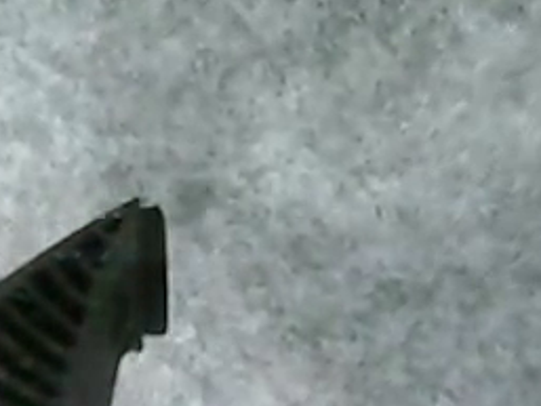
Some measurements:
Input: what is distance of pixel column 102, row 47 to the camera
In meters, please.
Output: 0.117 m
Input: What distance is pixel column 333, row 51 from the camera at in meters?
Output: 0.116 m
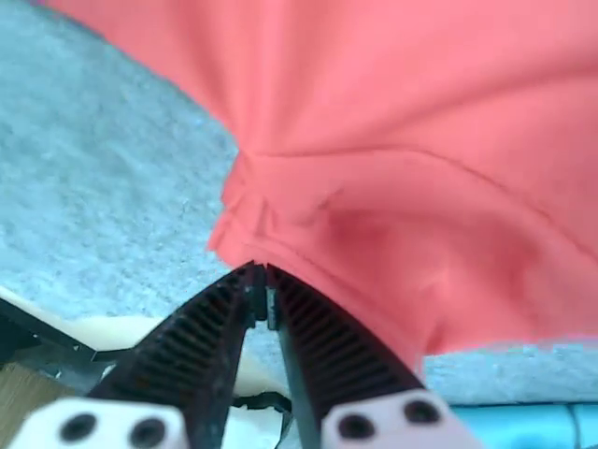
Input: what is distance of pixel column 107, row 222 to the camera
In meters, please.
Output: 0.163 m
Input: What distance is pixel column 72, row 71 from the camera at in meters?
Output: 0.127 m
